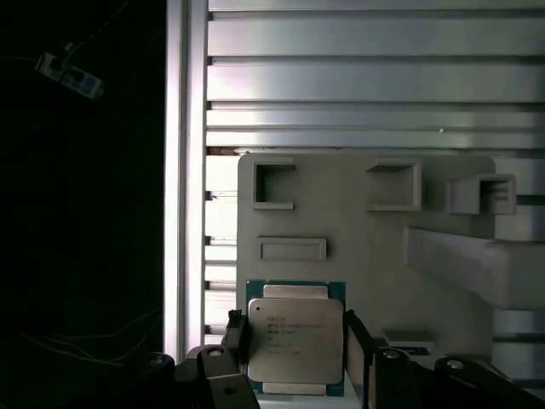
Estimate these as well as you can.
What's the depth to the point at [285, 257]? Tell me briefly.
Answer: In camera coordinates, the point at [285, 257] has a depth of 280 mm.
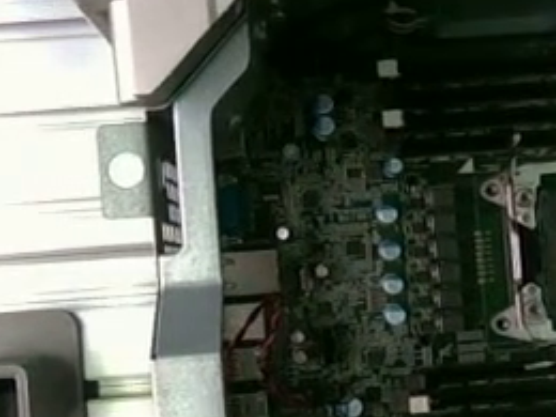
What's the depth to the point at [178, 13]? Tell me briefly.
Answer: In camera coordinates, the point at [178, 13] has a depth of 209 mm.
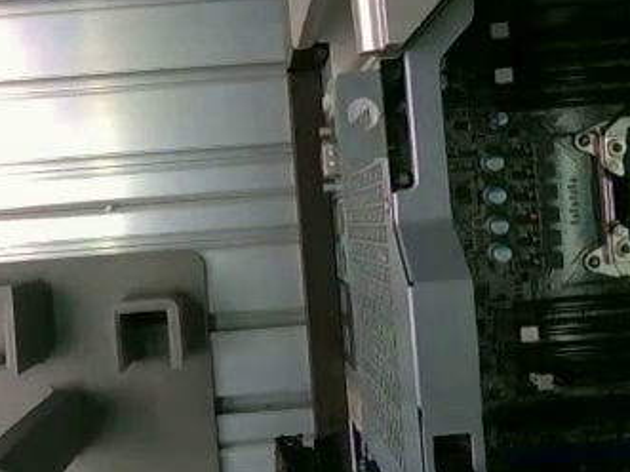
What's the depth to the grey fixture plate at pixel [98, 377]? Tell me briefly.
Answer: In camera coordinates, the grey fixture plate at pixel [98, 377] has a depth of 351 mm.
